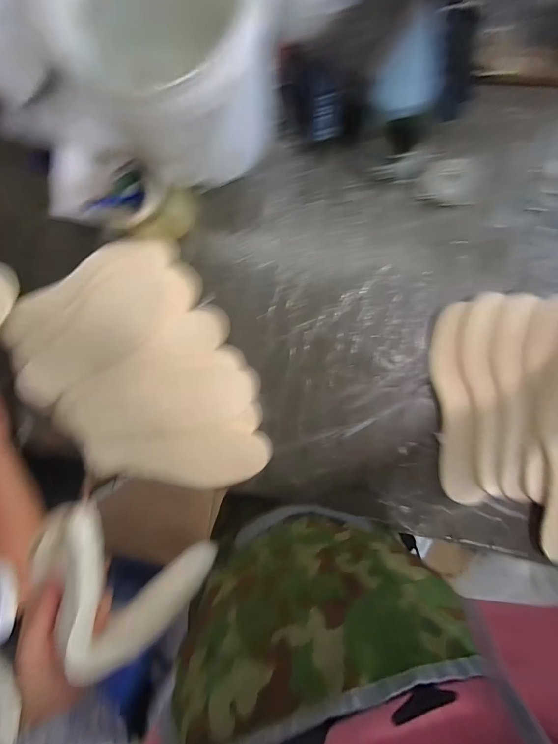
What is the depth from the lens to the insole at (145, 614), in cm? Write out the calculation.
Edges: (31, 560), (214, 560)
Real size across the view ≈ 18.8 cm
Size in the image = 214 − 31 = 183 px
Focal length ≈ 320 px
Distance = focal length × real size / size in the image = 320 × 18.8 / 183 = 32.9 cm
